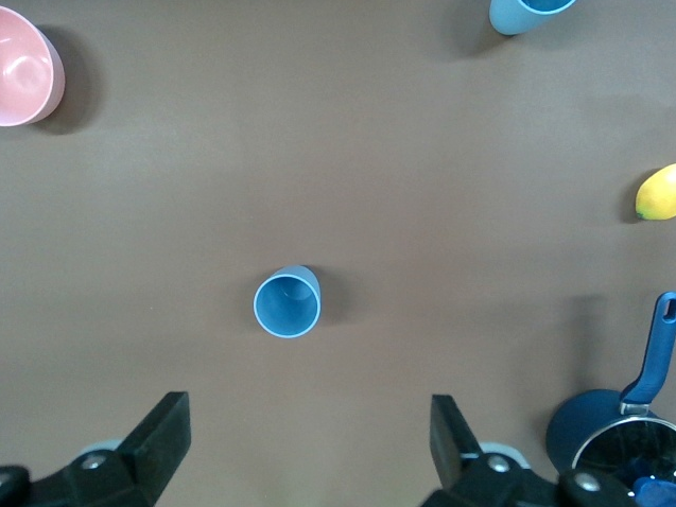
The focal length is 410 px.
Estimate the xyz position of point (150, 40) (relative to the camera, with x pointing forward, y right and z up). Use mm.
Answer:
(535, -246, 278)

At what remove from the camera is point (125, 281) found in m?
0.597

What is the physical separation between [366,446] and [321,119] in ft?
1.613

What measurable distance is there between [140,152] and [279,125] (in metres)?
0.195

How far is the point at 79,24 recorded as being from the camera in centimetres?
53.4

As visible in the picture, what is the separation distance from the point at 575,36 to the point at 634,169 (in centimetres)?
19.2

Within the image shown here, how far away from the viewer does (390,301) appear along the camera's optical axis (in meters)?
0.591

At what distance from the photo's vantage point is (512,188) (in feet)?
1.825

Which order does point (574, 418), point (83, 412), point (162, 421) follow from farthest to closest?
point (83, 412) > point (574, 418) > point (162, 421)

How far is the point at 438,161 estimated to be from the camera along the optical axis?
55.3 centimetres

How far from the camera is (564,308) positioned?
585mm

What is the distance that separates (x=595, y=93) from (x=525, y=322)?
1.059 feet

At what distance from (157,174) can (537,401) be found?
646 millimetres

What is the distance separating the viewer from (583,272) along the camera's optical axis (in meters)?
0.575

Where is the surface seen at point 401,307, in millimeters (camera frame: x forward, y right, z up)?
(592, 92, -77)

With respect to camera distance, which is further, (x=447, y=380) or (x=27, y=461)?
(x=27, y=461)

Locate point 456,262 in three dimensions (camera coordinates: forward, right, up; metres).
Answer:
(0.577, 0.167, -0.013)

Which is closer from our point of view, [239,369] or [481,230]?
[481,230]

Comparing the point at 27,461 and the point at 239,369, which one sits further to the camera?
the point at 27,461

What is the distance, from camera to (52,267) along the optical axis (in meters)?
0.596

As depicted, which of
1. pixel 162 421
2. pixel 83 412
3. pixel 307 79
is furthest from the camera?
pixel 83 412

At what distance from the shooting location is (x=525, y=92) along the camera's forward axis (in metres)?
0.533

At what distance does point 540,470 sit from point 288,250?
0.523m
